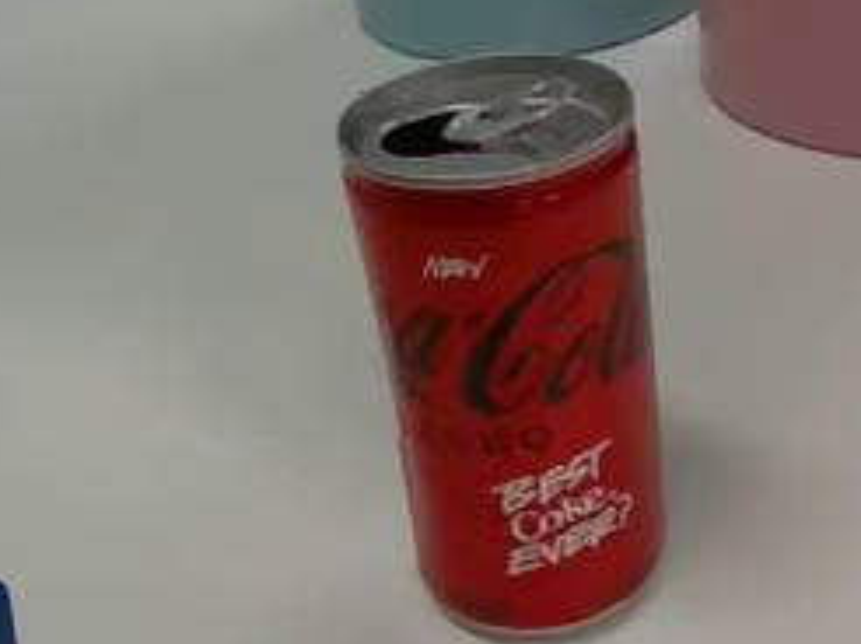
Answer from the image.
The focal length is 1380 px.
What's the real length of the can, longest dimension (inches)? -> 4.3 inches
How much is the width of the can (inches)? -> 1.9 inches
